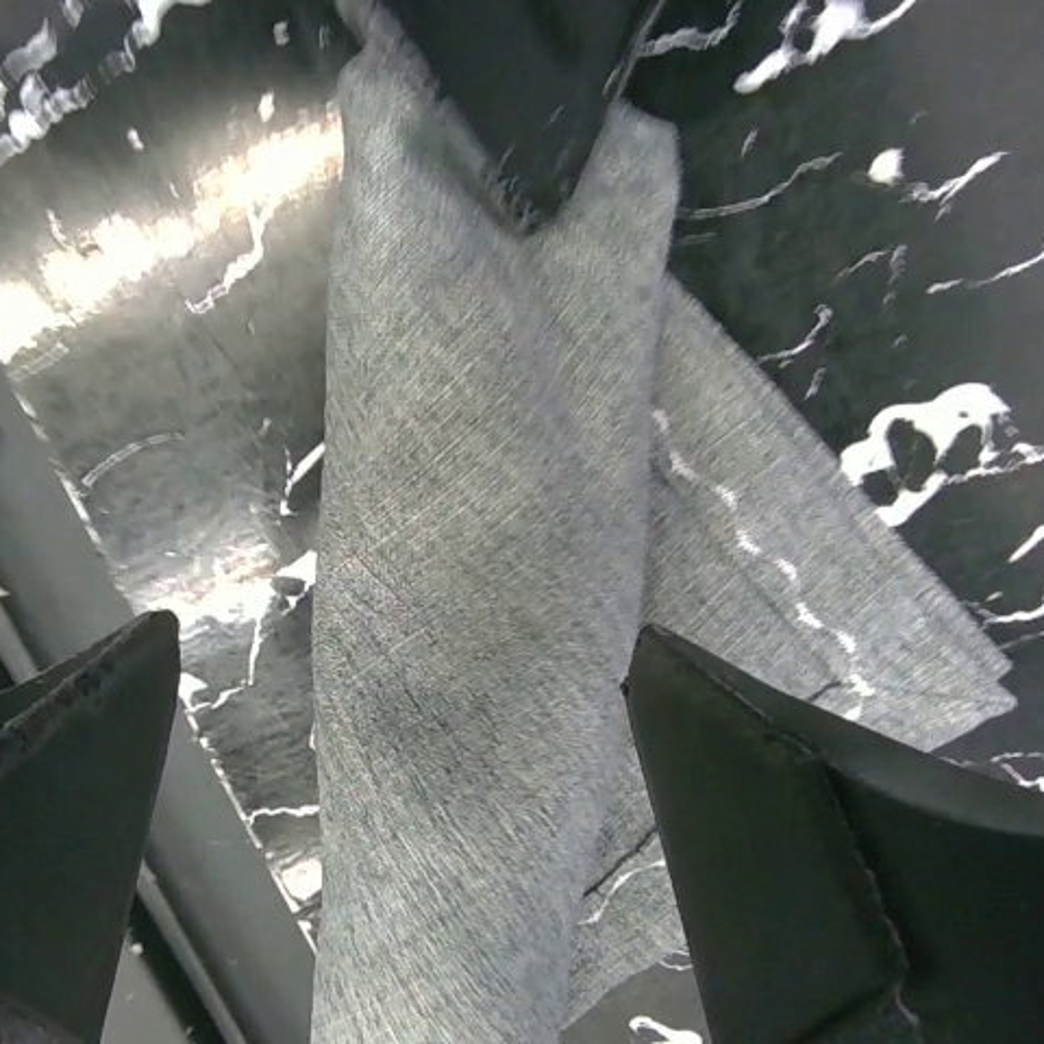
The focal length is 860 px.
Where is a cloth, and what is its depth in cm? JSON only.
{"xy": [564, 466], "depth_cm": 17.0}
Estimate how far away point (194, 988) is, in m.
0.232
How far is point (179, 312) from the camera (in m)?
0.193
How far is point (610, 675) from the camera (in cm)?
17.7
